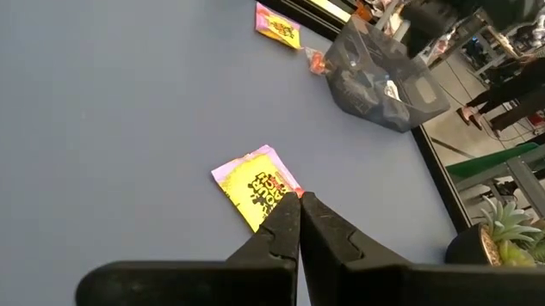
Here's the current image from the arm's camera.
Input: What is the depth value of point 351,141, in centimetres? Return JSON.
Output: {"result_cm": 38.4}
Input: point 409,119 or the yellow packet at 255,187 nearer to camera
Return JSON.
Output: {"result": "yellow packet at 255,187"}
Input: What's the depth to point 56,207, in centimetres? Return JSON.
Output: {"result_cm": 16.6}
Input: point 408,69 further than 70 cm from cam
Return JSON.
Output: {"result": false}
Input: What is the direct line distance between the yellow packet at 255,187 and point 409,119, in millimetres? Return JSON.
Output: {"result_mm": 336}
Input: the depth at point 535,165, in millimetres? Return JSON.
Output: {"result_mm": 2090}
